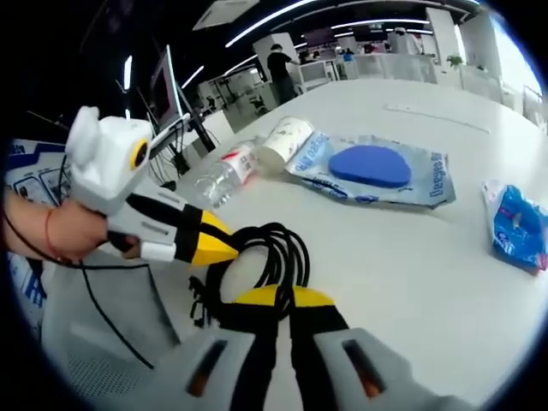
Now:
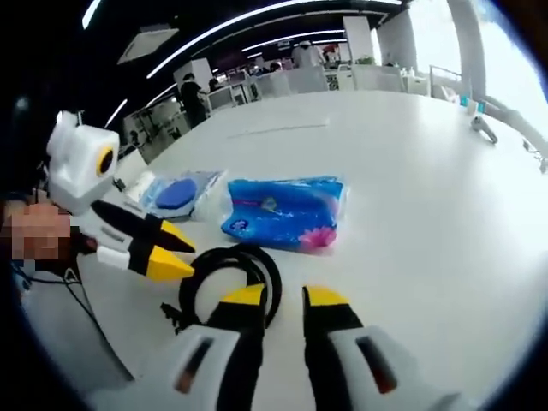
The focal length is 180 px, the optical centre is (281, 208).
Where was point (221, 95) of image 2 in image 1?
[313, 68]
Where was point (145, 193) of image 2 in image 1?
[302, 151]
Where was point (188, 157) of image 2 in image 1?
[337, 118]
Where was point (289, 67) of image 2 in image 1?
[382, 51]
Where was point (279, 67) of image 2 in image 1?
[373, 49]
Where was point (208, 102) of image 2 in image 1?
[299, 73]
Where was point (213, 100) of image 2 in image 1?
[305, 72]
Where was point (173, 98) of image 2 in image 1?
[252, 70]
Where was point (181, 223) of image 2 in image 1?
[416, 217]
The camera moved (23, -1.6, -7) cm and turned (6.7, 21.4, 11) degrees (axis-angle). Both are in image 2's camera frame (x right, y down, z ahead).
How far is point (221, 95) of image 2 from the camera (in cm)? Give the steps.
In image 1: (313, 68)
Lens distortion: too large to triangulate
Depth ≈ 234.9 cm
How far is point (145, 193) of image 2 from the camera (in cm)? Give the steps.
In image 1: (302, 151)
Lens distortion: too large to triangulate
Depth ≈ 32.3 cm
